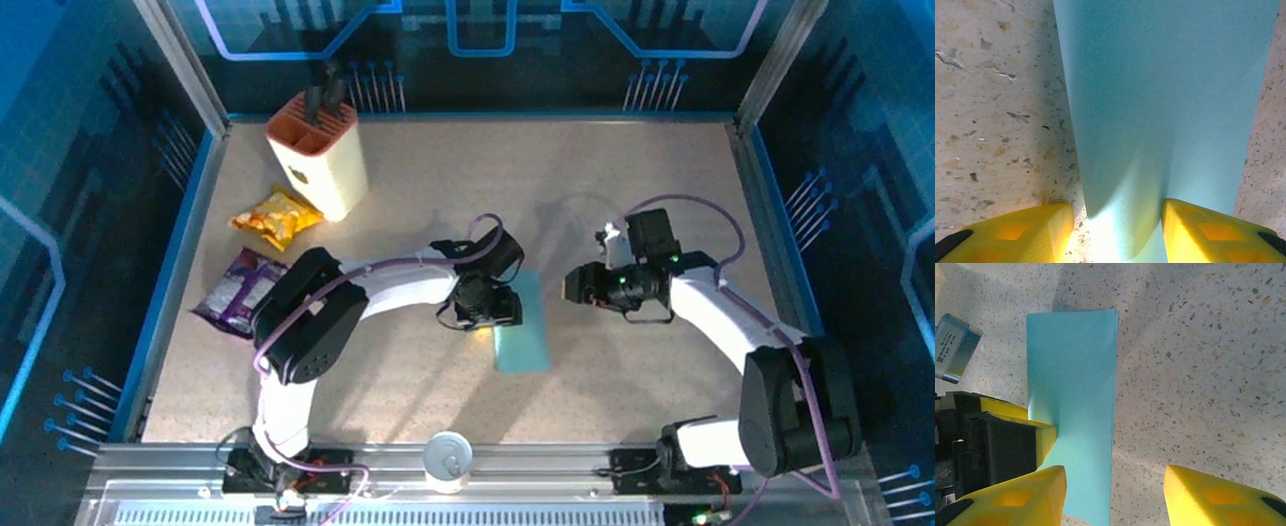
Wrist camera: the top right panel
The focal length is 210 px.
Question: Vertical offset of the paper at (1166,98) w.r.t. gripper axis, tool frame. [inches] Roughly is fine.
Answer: It's 2 in up.

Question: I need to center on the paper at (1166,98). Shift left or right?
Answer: Right for the paper at (1166,98).

